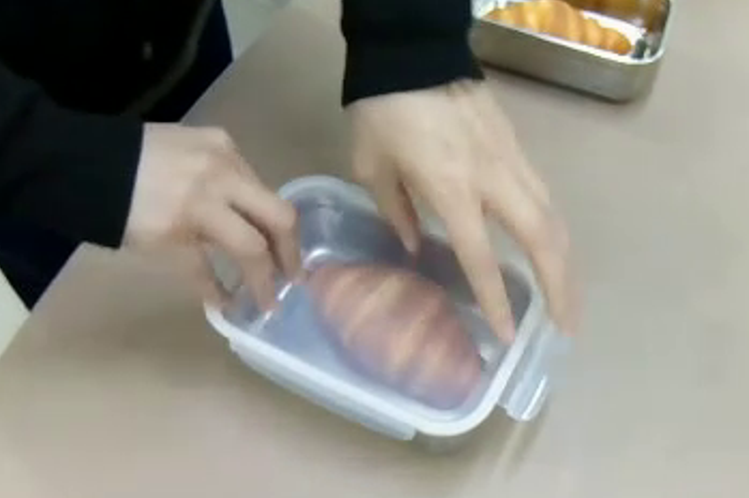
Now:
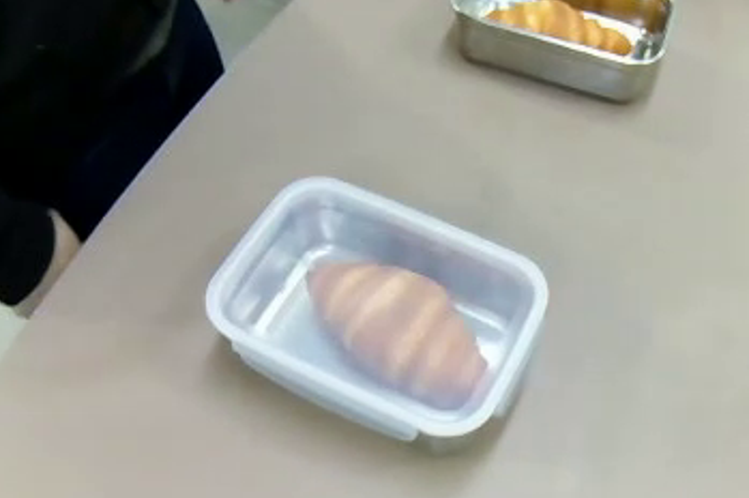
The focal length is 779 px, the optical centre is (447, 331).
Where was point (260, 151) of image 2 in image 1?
[259, 150]
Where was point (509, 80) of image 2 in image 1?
[509, 80]
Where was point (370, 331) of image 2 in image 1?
[368, 331]
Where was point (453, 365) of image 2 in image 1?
[451, 365]
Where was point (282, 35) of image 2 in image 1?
[281, 34]
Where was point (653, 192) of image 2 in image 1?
[652, 192]
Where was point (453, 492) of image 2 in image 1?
[452, 492]
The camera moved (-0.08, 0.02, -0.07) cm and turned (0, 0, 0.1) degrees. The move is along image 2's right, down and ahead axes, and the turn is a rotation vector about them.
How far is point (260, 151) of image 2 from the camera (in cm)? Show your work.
Same point in image 1: (259, 150)
Lens distortion: small
Corrected for the turn = (259, 150) rotated by (0, 0, -0.1) degrees = (259, 150)
Shift in x = 259 - 260 = -1 px, too small to triangulate
Depth: about 59.9 cm
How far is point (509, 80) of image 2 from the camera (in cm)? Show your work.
Same point in image 1: (509, 80)
Lens distortion: too large to triangulate
Depth: about 65.1 cm
